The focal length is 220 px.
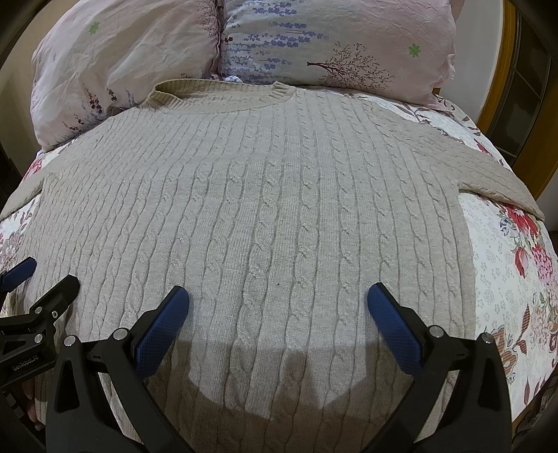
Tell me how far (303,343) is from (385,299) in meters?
0.047

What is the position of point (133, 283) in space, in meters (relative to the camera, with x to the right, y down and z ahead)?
(-0.094, 0.036, 0.115)

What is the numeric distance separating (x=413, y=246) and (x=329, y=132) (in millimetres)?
141

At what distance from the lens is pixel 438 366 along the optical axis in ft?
0.152

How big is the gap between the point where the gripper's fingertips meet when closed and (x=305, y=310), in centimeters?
2.5

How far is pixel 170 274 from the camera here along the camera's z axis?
0.394 feet

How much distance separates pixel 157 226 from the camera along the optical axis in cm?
13.8

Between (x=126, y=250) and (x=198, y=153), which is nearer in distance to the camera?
(x=126, y=250)

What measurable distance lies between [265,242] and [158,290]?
0.074 m

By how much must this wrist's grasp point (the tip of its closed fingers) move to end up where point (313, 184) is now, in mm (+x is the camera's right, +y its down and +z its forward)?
(25, -69, 27)

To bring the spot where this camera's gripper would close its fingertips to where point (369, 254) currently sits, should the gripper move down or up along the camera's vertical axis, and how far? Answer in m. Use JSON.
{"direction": "up", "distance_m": 0.021}

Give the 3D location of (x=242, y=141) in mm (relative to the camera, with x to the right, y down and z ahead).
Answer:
(-33, -83, 194)

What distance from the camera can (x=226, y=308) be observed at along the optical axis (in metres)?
0.110

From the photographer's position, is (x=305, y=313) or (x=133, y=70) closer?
(x=305, y=313)

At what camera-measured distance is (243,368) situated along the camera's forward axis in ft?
0.304

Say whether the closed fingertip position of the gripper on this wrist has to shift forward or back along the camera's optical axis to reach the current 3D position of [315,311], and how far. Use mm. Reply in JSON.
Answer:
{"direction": "back", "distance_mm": 20}

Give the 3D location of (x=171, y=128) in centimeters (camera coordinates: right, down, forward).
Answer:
(-13.1, -12.4, 22.4)

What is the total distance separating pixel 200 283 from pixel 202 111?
0.760 feet

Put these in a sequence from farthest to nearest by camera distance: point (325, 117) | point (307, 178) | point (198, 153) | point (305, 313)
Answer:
point (325, 117) > point (198, 153) > point (307, 178) > point (305, 313)

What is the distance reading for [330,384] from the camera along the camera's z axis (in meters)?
0.087

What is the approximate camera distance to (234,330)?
4.10 inches

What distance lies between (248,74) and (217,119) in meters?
0.124

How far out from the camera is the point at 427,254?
12.0cm

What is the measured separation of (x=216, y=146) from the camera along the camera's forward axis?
192 millimetres

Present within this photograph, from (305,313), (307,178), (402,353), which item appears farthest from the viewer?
(307,178)

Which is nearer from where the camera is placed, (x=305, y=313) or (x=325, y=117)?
(x=305, y=313)

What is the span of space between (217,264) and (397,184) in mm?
150
